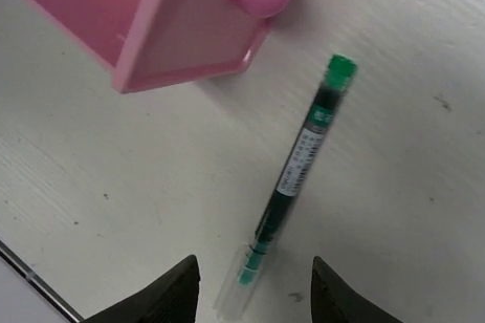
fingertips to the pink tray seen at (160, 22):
8.4 cm
